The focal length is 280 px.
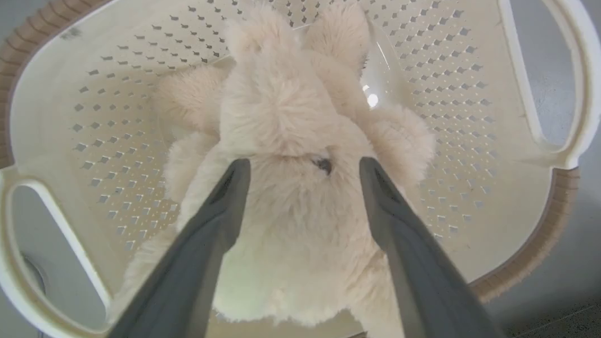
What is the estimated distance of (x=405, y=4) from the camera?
0.203m

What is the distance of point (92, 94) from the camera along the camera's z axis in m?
0.185

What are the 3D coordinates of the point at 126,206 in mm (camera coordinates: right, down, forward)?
(-130, 28, 211)

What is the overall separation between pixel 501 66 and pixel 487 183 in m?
0.085

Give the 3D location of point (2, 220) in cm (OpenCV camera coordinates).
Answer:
(-14.5, 2.5, 13.5)

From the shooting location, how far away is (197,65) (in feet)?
0.790

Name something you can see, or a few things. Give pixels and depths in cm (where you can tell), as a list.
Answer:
- plush toy [285,117]
- basket [122,95]: 20.8 cm

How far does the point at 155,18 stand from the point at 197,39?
0.140ft

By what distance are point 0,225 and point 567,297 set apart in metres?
0.576

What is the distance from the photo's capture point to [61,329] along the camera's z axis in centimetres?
14.2

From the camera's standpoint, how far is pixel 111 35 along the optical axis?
6.21 inches

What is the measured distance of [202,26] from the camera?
186 mm

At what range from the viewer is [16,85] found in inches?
5.48

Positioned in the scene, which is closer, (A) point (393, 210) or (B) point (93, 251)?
(A) point (393, 210)

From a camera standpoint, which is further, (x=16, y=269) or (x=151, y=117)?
(x=151, y=117)

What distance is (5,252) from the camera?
0.434 ft

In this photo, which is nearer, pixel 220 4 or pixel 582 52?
pixel 582 52

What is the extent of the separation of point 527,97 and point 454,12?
0.073 meters
